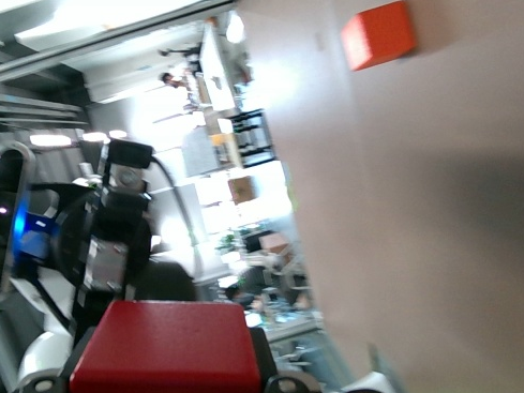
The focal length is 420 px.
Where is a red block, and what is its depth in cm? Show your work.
Pixel: (166, 379)
Endpoints: (72, 377), (259, 377)
Span in pixels = 259 - 72 = 187 px
Actual span ~ 5.1 cm
Distance from the camera = focal length * actual span / span in pixels = 420 * 5.1 / 187 = 11.5 cm
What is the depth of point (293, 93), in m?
0.932
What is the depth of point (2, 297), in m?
0.271
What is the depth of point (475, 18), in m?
0.320
